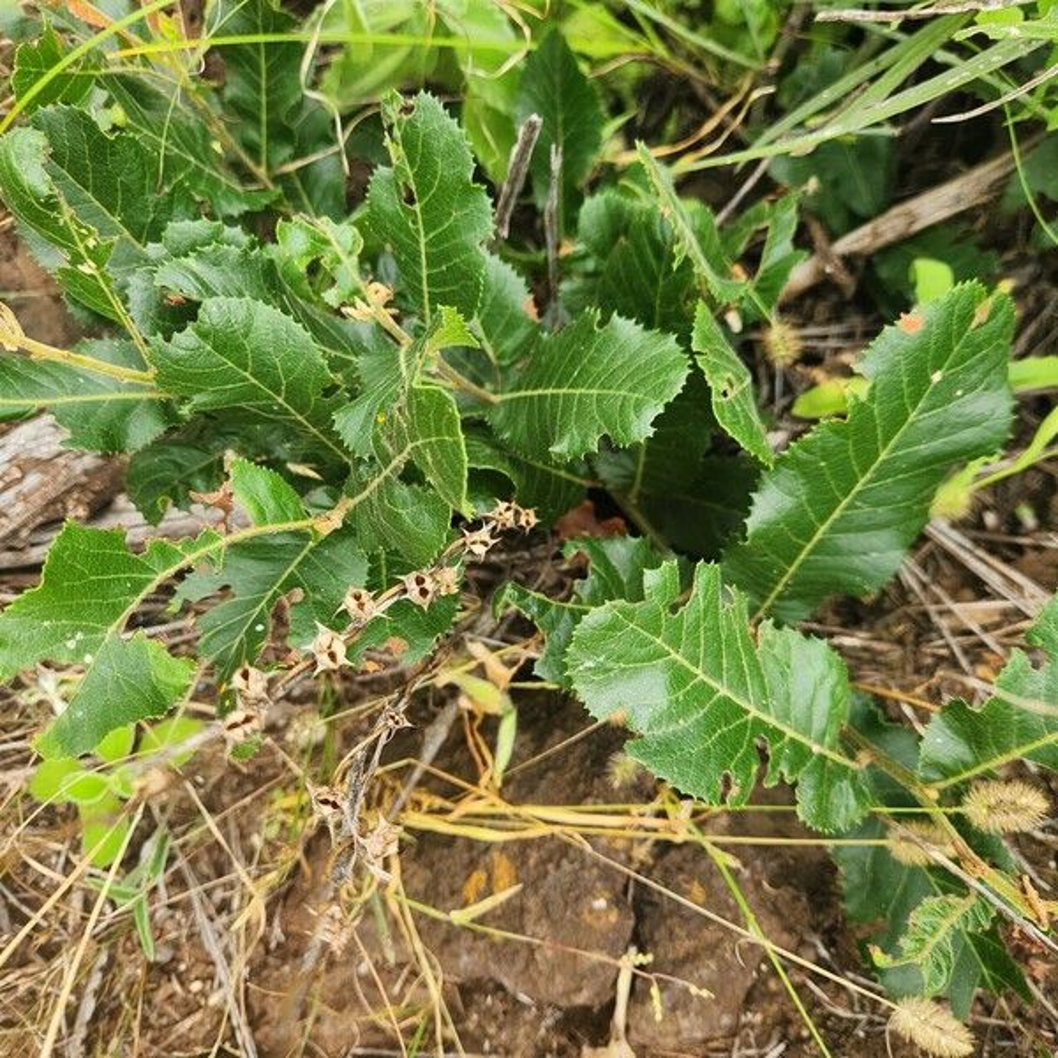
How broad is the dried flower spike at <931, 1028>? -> about 1.3 centimetres
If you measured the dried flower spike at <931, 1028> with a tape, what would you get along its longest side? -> about 2.6 centimetres
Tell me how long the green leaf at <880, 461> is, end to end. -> about 12.7 centimetres
